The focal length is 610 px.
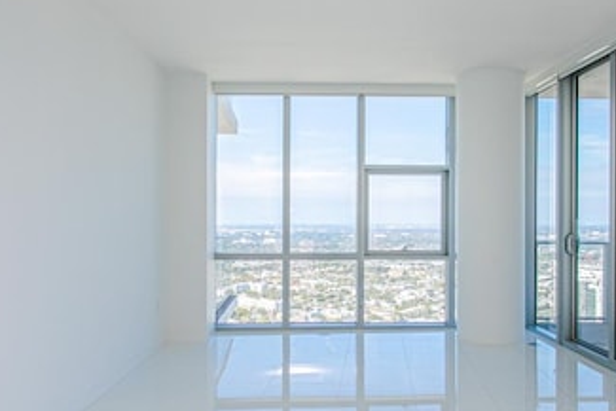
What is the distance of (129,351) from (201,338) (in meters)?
1.32

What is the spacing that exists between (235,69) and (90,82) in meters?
2.21

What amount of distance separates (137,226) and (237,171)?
80.5 inches

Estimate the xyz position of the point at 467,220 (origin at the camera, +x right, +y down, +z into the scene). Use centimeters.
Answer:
(169, 17, 638)

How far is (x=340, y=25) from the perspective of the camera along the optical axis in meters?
4.84

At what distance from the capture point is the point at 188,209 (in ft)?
21.1

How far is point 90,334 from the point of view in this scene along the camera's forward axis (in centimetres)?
425

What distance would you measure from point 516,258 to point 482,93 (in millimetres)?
1739

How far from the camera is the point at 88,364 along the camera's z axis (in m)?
4.19

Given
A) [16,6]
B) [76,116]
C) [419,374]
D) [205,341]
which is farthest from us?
[205,341]

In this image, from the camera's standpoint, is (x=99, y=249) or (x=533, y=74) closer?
(x=99, y=249)

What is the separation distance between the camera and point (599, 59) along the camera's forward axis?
530cm

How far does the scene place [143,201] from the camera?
5.60m

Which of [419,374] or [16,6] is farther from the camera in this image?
[419,374]

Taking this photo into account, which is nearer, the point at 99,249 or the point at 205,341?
the point at 99,249

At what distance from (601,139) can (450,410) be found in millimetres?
2911

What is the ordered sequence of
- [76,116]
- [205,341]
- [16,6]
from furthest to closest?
1. [205,341]
2. [76,116]
3. [16,6]

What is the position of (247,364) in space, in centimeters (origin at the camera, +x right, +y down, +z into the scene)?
(-53, 142, 541)

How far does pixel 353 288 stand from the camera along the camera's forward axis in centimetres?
724

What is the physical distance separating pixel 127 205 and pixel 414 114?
3.64 meters

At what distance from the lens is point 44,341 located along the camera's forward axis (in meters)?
3.53

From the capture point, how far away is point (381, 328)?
23.3 ft

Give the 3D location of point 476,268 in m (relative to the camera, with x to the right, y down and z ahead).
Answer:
(1.77, 0.66, 6.29)
